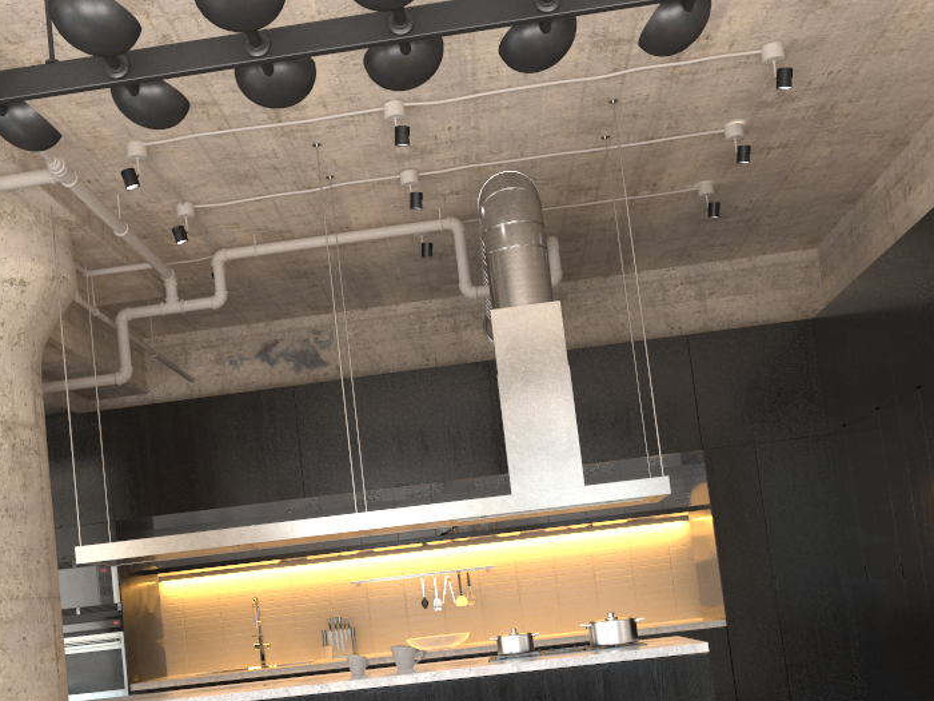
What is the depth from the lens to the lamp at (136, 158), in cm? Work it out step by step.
Edges: (134, 140), (137, 175)
Actual size across the line of sight ~ 18.3 cm
Size in the image = sqrt((137 - 134)**2 + (175 - 140)**2) = 35 px
Focal length ~ 1180 px
Depth = focal length * actual size / size in the image = 1180 * 18.3 / 35 = 617.0 cm
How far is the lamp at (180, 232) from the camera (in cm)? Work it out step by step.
Edges: (186, 201), (180, 245)
Actual size across the line of sight ~ 26.1 cm
Size in the image = sqrt((186 - 180)**2 + (245 - 201)**2) = 44 px
Depth = focal length * actual size / size in the image = 1180 * 26.1 / 44 = 700.0 cm
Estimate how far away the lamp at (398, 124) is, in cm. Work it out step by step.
Edges: (391, 100), (403, 147)
Actual size across the line of sight ~ 24.2 cm
Size in the image = sqrt((403 - 391)**2 + (147 - 100)**2) = 49 px
Depth = focal length * actual size / size in the image = 1180 * 24.2 / 49 = 582.8 cm
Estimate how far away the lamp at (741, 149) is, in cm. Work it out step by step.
Edges: (732, 120), (744, 164)
Actual size across the line of sight ~ 25.9 cm
Size in the image = sqrt((744 - 732)**2 + (164 - 120)**2) = 46 px
Depth = focal length * actual size / size in the image = 1180 * 25.9 / 46 = 664.4 cm
